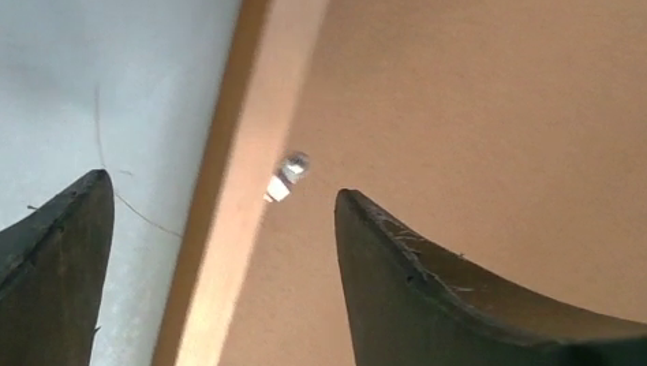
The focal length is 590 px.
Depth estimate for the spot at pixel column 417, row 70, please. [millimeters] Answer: approximately 194 millimeters
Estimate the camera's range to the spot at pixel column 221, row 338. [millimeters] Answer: approximately 215 millimeters
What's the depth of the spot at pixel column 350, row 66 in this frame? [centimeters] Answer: approximately 18.2 centimeters
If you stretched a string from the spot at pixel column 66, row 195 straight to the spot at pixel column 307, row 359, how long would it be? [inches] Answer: approximately 5.5 inches
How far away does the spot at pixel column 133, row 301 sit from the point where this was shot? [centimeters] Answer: approximately 19.0 centimeters
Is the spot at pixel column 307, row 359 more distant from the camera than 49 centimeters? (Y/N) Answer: N
